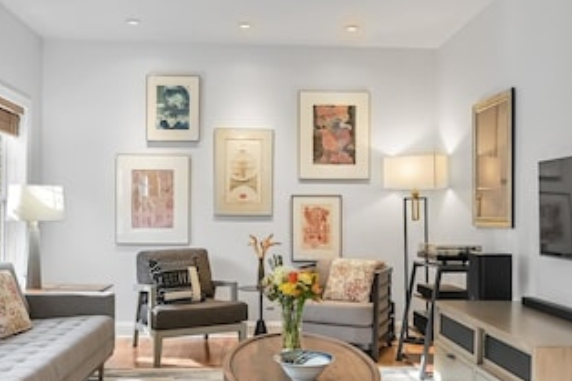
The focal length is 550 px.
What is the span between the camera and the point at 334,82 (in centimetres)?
547

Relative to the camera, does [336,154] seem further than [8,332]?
Yes

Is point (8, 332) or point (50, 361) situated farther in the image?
point (8, 332)

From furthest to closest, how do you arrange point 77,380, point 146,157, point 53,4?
point 146,157, point 53,4, point 77,380

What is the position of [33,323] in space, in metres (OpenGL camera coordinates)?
(-1.63, -0.86, -3.50)

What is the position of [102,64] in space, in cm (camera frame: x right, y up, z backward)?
(-177, 120, -532)

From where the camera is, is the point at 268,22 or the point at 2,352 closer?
the point at 2,352

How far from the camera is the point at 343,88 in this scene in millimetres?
5478

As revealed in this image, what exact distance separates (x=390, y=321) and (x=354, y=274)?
66 cm

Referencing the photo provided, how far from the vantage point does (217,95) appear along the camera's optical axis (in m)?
5.36

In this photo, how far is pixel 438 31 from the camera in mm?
5028

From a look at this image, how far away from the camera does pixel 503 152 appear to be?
13.2 ft

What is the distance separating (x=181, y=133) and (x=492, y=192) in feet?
9.38

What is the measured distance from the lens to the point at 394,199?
5.46 m

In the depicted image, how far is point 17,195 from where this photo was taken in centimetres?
413

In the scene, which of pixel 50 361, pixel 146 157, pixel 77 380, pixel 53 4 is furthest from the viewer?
pixel 146 157

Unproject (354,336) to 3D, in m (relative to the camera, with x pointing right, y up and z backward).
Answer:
(0.55, -1.17, -4.37)

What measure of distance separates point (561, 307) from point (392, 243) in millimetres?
2425

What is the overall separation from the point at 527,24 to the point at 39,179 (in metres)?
4.33

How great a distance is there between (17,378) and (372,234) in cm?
370

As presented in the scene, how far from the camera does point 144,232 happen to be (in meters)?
5.25

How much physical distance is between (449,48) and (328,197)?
70.9 inches

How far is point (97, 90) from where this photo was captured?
5303 millimetres
